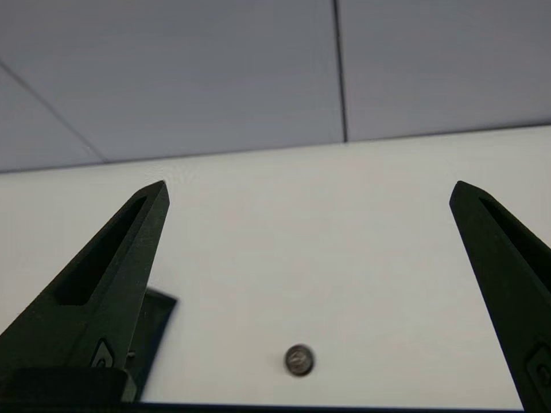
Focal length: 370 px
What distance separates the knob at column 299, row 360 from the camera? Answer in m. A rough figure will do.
Around 0.42 m.

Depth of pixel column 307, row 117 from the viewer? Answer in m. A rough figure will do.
0.52 m or so.

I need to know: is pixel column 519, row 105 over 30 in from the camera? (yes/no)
No.

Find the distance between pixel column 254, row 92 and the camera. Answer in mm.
Somewhere near 486 mm.

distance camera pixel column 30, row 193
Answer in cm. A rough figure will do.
65 cm from the camera.

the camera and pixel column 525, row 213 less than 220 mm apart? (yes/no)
No.

